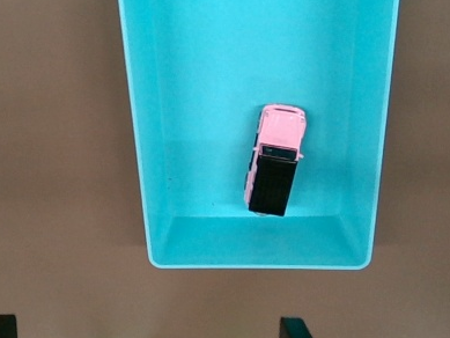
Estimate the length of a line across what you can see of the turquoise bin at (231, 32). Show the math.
Actual size ≈ 23.9 cm
Edges: (133, 121), (387, 102)
Size in pixels = √((387 - 133)² + (121 - 102)²) = 255 px
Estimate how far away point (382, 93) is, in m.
0.409
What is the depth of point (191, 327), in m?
0.656
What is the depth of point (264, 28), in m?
0.492
